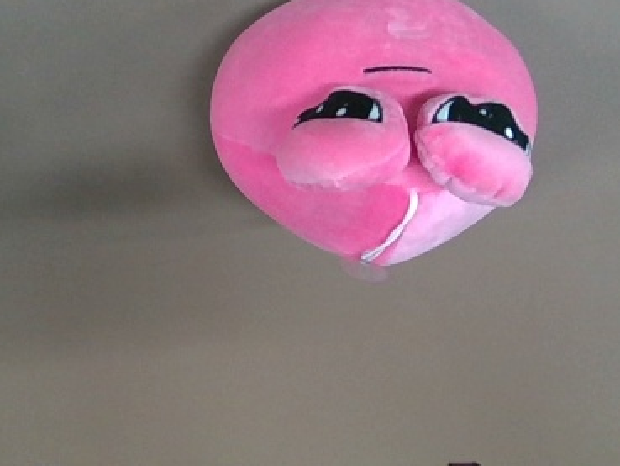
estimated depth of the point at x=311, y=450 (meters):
0.587
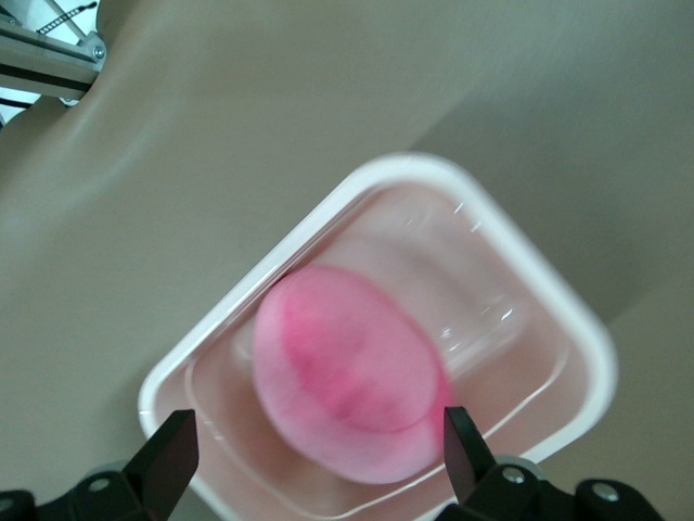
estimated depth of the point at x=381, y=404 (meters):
0.310
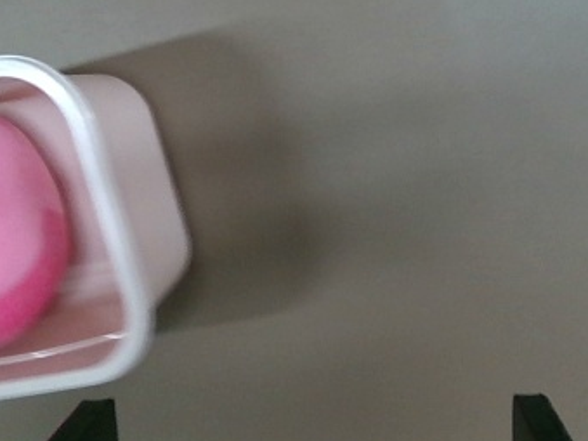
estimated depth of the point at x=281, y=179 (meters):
0.569
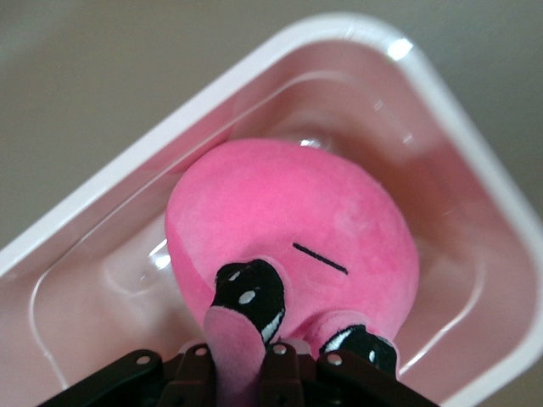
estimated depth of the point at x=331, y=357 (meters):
0.110
